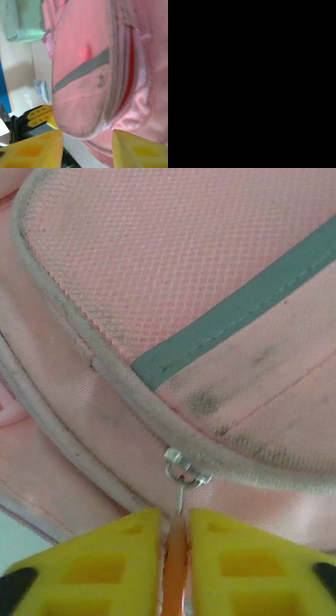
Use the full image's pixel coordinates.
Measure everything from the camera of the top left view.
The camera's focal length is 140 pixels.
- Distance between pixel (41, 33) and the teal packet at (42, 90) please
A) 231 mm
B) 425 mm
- A
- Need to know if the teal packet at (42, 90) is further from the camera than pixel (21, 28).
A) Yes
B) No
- A
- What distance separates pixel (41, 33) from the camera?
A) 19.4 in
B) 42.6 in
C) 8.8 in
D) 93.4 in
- A
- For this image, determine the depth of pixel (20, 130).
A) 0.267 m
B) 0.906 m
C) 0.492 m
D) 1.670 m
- A
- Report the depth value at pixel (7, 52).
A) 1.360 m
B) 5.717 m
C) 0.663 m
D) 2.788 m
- C
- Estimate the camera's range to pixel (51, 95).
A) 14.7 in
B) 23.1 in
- B
